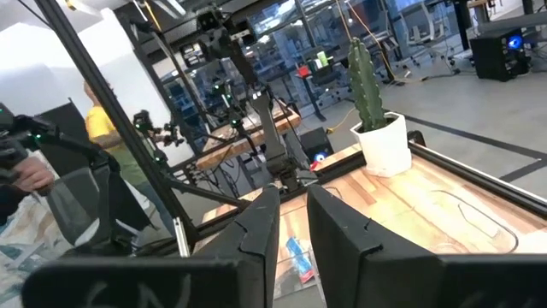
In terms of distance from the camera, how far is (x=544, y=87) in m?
2.45

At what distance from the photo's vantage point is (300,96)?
480.2 centimetres

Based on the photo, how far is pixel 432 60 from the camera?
4.50 m

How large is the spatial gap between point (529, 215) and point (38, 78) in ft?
13.47

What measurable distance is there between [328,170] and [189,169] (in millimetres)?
1317

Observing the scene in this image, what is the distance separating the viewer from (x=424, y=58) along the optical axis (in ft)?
15.30

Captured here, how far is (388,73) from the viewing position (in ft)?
15.09

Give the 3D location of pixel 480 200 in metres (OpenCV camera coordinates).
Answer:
(0.416, 0.099, 0.549)

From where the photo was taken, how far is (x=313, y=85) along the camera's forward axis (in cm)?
470.9

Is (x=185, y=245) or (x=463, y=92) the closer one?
(x=185, y=245)

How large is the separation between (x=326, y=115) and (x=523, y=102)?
2518 mm

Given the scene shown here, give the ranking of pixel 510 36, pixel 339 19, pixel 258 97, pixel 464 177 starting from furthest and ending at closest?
pixel 339 19 → pixel 510 36 → pixel 258 97 → pixel 464 177

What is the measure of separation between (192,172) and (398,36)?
447.6 cm

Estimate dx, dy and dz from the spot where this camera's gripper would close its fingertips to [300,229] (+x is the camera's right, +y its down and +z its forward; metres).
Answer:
(0.063, 0.185, 0.611)

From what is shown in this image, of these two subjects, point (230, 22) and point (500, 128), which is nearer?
point (230, 22)

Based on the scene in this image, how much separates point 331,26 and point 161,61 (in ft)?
9.41

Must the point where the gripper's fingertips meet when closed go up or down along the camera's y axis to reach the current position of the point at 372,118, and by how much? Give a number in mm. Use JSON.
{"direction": "up", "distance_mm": 105}

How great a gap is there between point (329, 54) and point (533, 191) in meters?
3.48

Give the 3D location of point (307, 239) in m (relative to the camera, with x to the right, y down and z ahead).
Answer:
(0.085, 0.215, 0.672)

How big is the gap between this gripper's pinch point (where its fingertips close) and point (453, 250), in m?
0.50

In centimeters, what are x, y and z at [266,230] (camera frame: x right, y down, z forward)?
(-0.1, 2.0, 6.9)

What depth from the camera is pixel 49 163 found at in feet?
9.32

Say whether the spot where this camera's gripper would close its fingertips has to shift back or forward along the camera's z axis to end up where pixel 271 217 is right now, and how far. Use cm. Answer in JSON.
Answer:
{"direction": "back", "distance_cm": 3.3}

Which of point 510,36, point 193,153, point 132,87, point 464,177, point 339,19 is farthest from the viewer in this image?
point 339,19

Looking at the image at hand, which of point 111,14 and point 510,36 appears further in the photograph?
point 111,14

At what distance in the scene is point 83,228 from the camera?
2037mm

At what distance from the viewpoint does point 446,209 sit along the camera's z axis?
1.861 ft
